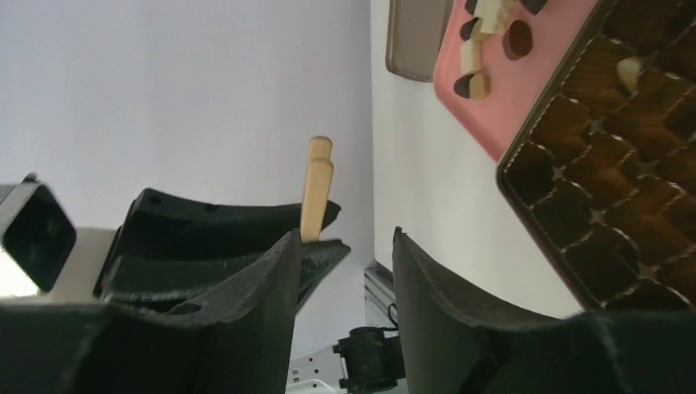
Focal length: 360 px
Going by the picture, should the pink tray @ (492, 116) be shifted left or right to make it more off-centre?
right
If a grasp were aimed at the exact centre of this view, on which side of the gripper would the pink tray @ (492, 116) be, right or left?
right
